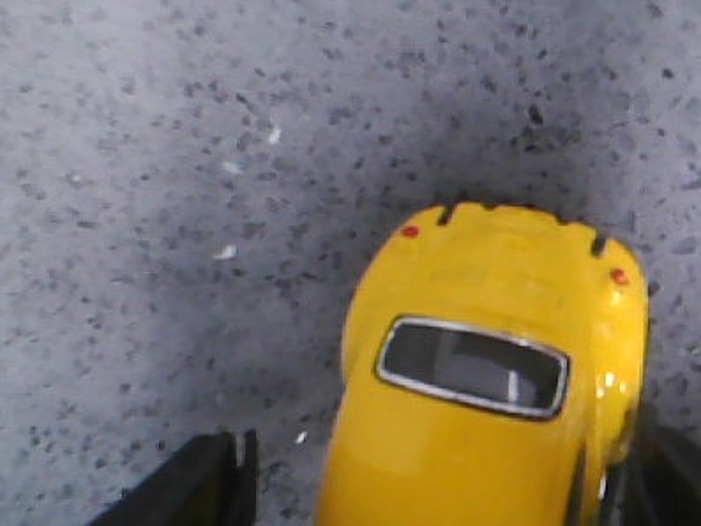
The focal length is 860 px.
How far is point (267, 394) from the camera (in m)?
0.165
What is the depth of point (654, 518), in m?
0.107
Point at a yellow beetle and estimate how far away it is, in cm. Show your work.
Pixel: (497, 341)
Edge pixels: (326, 464), (598, 511)
Span in pixels = √((598 - 326)² + (511 - 464)²) = 276 px
Physical span ≈ 3.6 cm
Distance from the camera = focal length · physical span / span in pixels = 860 · 3.6 / 276 = 11.2 cm
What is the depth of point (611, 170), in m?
0.142
